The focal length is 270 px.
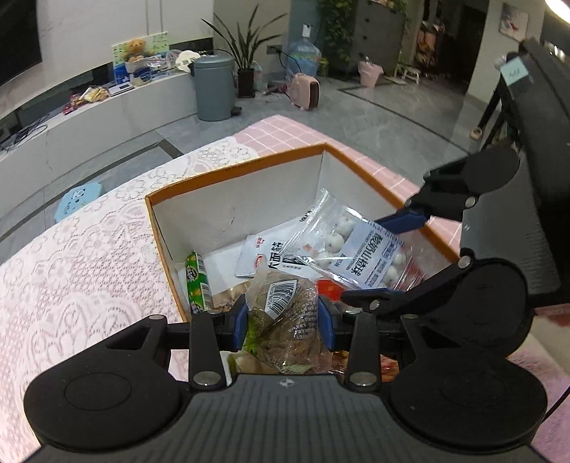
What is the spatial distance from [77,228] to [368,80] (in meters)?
2.570

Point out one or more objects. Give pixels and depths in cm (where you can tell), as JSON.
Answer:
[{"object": "pink lace tablecloth", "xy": [78, 270]}, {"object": "blue stool", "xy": [78, 199], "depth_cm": 73.2}, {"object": "green pack", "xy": [197, 281], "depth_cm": 26.3}, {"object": "orange-rimmed cardboard box", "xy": [249, 162]}, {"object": "barcode label", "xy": [280, 298], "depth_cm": 13.6}, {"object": "white pouch", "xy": [263, 253], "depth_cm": 31.1}]

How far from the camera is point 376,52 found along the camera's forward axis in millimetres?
2146

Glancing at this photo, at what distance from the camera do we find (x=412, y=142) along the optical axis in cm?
143.8

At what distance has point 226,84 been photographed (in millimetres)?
1303

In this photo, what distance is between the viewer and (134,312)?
0.812ft

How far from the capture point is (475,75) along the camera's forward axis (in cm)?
256.6

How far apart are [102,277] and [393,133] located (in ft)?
5.519

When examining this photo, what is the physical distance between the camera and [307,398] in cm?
5.4

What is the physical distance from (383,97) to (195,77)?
1599mm

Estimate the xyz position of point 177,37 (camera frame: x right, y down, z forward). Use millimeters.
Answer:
(-709, -1312, 1253)

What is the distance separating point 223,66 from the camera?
1.204 meters

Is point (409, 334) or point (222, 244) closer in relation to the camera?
point (409, 334)

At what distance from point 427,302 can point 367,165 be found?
391 millimetres

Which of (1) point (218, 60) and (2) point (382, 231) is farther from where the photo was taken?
(1) point (218, 60)

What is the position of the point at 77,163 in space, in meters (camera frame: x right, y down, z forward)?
(-1.182, -0.425, 1.114)

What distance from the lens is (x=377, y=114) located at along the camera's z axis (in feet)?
5.498

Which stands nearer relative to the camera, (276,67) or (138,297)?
(138,297)
